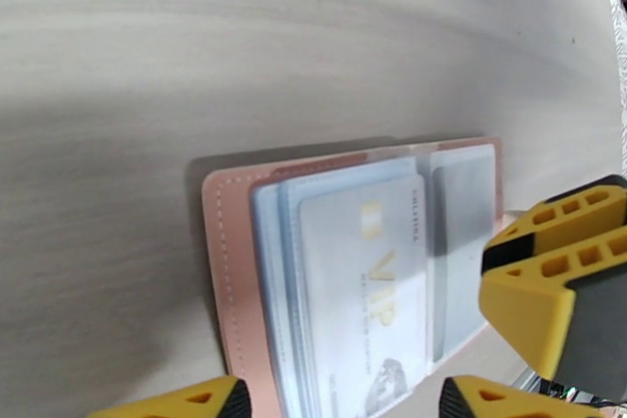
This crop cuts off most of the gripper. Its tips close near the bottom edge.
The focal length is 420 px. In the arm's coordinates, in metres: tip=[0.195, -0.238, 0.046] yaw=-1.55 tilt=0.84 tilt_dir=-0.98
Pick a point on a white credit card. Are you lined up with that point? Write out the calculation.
White credit card: at (363, 234)
Spot straight below the gripper: (256, 361)
Gap right in the image ≈ 0.036 m
Gap up in the image ≈ 0.035 m
Image right, in the arm's axes = (cos(yaw), sin(yaw)) = (cos(-1.55), sin(-1.55)) = (0.021, -1.000)
Image up, in the arm's axes = (-sin(yaw), cos(yaw)) = (1.000, 0.021)
Move = gap right · image right + gap up · image up = 0.036 · (0.021, -1.000) + 0.035 · (1.000, 0.021) = (0.036, -0.035) m
Target = tip + move = (0.195, -0.238) + (0.036, -0.035) = (0.231, -0.273) m
Distance to move = √(0.036² + (-0.035)²) = 0.050 m
Lined up (within 0.02 m)? 0.050 ≥ 0.02, so no
